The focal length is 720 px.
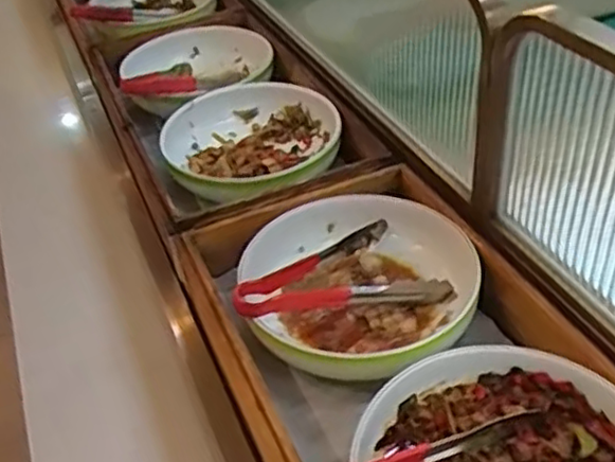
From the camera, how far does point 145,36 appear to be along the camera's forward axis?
121.2cm

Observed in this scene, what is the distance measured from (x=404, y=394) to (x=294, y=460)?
113 millimetres

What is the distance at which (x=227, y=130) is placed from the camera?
3.483ft

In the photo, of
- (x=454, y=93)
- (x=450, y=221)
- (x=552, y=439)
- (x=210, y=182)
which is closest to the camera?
(x=552, y=439)

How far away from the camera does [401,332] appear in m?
0.730

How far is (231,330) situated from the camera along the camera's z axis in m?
0.681

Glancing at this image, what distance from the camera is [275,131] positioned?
1061 mm

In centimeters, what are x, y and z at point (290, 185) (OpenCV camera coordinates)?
(-2.0, -5.4, 85.8)

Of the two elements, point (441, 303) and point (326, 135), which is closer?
point (441, 303)

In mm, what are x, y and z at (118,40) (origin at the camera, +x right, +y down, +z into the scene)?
(-319, -319, 1203)

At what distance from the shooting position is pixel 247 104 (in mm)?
1068

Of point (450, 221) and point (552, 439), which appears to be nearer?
point (552, 439)

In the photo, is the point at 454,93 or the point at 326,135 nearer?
the point at 326,135

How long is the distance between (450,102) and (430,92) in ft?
0.126

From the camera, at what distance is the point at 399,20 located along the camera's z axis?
1.274m

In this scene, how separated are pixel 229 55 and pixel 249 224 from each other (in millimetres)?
540

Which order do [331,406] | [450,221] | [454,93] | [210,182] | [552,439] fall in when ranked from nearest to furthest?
[552,439]
[331,406]
[450,221]
[210,182]
[454,93]

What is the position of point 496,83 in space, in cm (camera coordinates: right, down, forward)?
(17.5, -13.7, 66.3)

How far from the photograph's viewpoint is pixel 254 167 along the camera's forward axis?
98.0 centimetres

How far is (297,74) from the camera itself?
1080 mm

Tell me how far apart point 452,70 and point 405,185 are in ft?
1.236

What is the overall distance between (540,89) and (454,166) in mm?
541

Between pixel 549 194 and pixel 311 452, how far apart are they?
14.31 inches
